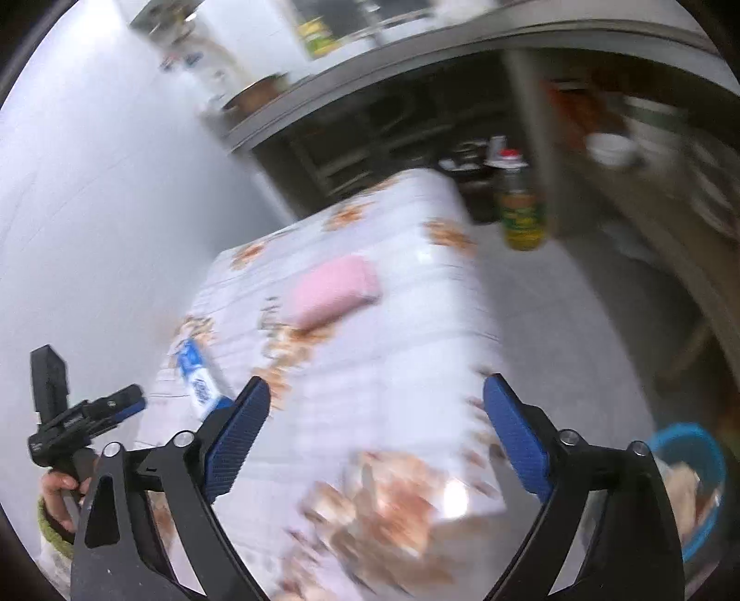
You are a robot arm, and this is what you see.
1. Tell me the distance between the camera and the point at <590, 174>. Answer in a sentence.
Relative to the camera, the point at <590, 174> sits at a depth of 0.494 metres.
2. Can you tell how far the point at <379, 336> is from the camera? Tell me briefly.
The depth of the point at <379, 336> is 0.289 metres.
3. Looking at this photo, is the point at <212, 349> or the point at <499, 452> farther from where the picture was taken? Answer in a sentence.
Ranking the point at <212, 349> and the point at <499, 452> by depth, the farther comes out as the point at <212, 349>.
4. Who is nearer to the camera, the point at <399, 131> or the point at <545, 345>? Answer in a sentence.
In the depth comparison of the point at <399, 131> and the point at <545, 345>, the closer one is the point at <545, 345>.
5. The point at <163, 141> is how far from the camera? Answer in a sentence.
The point at <163, 141> has a depth from the camera of 0.558 metres.
6. dist the point at <379, 336> to the point at <399, 131>? Answer in a sentence.
The straight-line distance between the point at <379, 336> and the point at <399, 131> is 1.121 metres.
